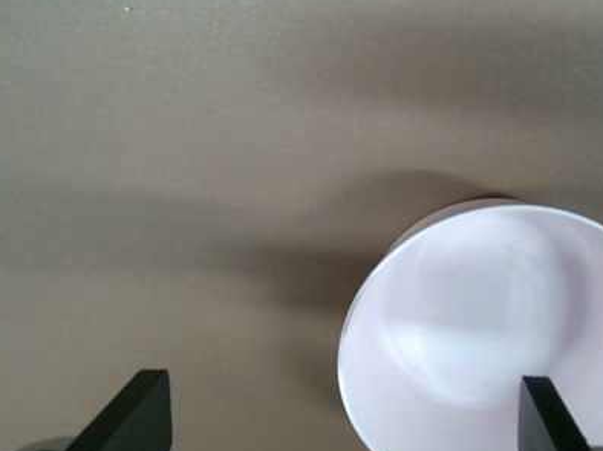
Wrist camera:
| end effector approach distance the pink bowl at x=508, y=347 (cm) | 9 |
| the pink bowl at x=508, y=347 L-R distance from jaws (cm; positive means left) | -6 |
